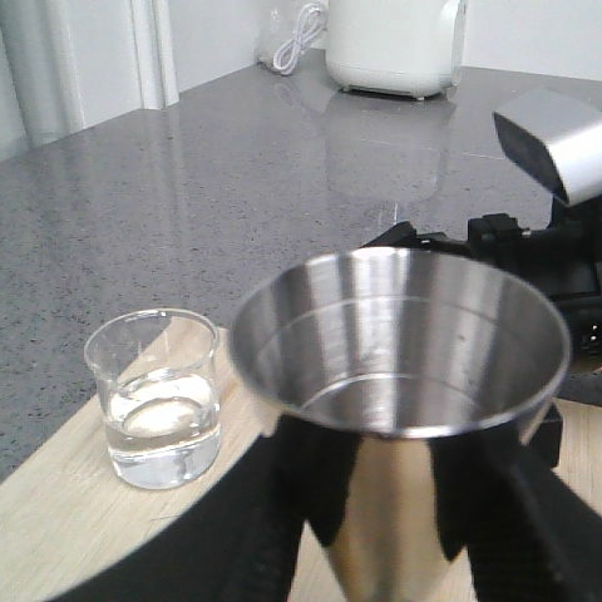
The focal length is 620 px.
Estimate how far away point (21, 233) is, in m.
0.489
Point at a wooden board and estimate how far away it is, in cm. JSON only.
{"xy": [65, 519], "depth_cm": 24.2}
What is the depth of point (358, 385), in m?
0.115
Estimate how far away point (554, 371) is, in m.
0.087
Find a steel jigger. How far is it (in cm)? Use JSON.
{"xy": [410, 366], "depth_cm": 11.4}
